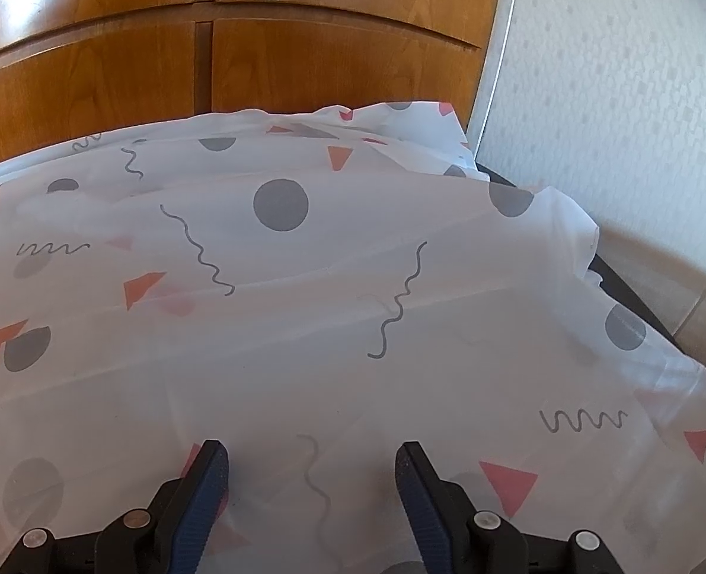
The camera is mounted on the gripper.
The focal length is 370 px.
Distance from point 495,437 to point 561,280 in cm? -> about 11.8 cm
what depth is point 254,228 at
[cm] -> about 20.1 cm
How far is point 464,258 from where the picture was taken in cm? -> about 20.7 cm
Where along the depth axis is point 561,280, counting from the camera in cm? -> about 20.2 cm
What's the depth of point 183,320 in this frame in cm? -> about 15.3 cm
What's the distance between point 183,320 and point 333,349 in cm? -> about 7.0 cm
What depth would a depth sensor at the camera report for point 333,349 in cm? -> about 15.5 cm
